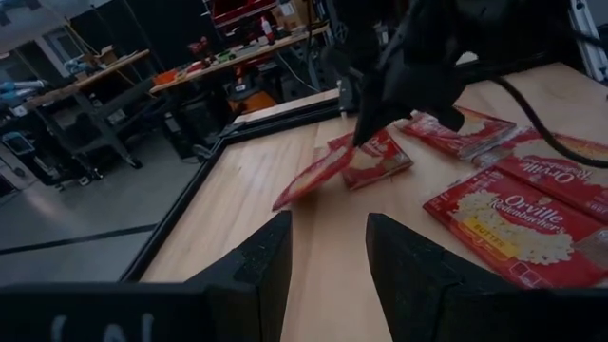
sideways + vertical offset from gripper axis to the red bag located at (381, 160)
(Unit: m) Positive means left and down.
(-0.107, 0.089)

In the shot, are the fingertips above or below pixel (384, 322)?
above

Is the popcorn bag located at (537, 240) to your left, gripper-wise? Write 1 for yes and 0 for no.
0

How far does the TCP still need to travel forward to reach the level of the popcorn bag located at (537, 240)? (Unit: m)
0.151

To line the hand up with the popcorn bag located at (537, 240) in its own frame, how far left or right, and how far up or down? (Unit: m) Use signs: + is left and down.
(-0.206, 0.101)

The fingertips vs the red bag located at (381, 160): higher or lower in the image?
lower

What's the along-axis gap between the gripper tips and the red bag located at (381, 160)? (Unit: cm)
36.6

